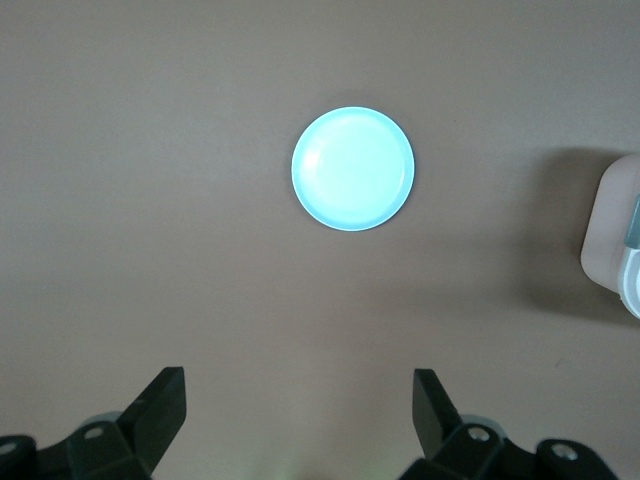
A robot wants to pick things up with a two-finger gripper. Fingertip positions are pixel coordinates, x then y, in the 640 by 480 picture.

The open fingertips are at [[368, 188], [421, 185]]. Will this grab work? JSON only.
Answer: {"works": true}

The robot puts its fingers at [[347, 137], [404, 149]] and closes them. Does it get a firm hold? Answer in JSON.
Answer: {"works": false, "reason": "too_narrow"}

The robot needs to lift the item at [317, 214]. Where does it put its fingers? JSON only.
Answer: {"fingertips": [[357, 169], [414, 152]]}

